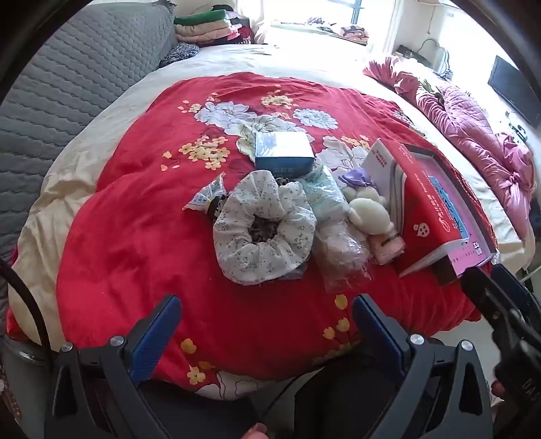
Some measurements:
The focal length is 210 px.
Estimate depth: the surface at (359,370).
0.190 m.
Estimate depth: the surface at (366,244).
0.234 m.
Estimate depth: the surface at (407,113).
0.599 m.
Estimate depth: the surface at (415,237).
0.202 m.
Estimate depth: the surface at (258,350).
0.190 m.
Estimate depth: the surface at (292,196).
0.182 m.
